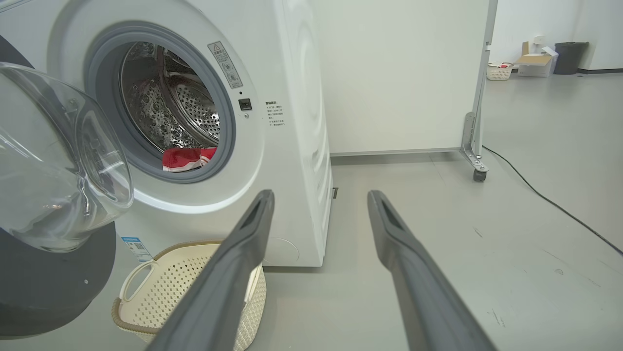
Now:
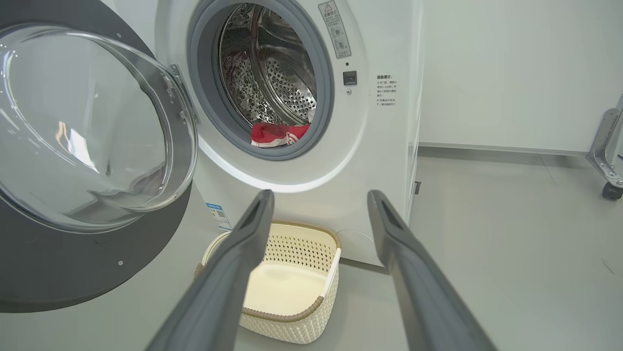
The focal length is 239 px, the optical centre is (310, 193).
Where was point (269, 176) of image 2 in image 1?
[185, 199]
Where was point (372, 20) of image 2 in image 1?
[253, 58]
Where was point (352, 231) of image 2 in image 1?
[273, 239]
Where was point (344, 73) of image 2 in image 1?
[240, 100]
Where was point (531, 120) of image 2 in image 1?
[414, 127]
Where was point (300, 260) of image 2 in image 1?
hidden
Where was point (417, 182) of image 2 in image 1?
[335, 188]
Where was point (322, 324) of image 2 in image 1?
[255, 328]
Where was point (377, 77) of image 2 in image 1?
[266, 103]
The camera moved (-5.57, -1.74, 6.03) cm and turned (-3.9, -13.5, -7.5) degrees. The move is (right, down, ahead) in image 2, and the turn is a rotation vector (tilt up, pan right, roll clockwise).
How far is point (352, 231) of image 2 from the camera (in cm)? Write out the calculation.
Same point in image 1: (273, 239)
Lens distortion: small
With the camera's turn undone = (273, 239) rotated by (3.9, 13.5, 7.5) degrees = (325, 220)
Shift in x = 325 - 352 = -27 px
Pixels from centre = 325 - 310 = 15 px
Depth = (focal length · move right - pixels from centre · move ahead) / shift = (239 · (-5.57) - 15 · 6.03) / (-27) = (-1331.23 - 90.45) / (-27) = -1421.68 / (-27) = 52.7 cm
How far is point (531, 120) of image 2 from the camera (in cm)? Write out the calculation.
Same point in image 1: (414, 127)
Lens distortion: too large to triangulate
Depth by eye ≈ 73.8 cm
